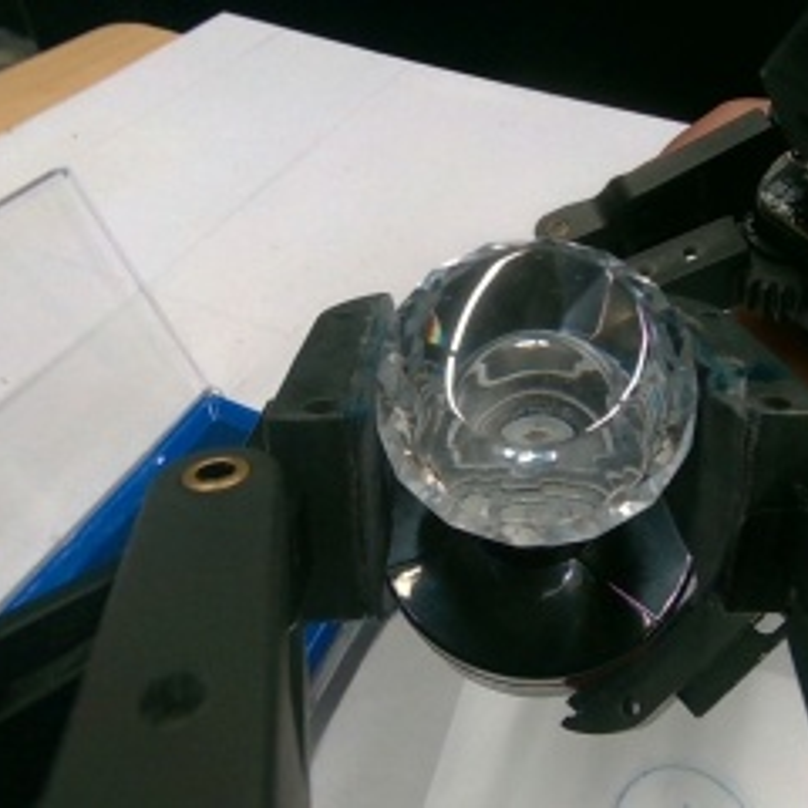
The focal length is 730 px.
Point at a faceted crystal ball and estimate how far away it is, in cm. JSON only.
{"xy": [523, 311], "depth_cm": 10.2}
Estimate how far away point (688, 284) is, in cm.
14.6
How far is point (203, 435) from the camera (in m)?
0.240
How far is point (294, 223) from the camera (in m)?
0.354
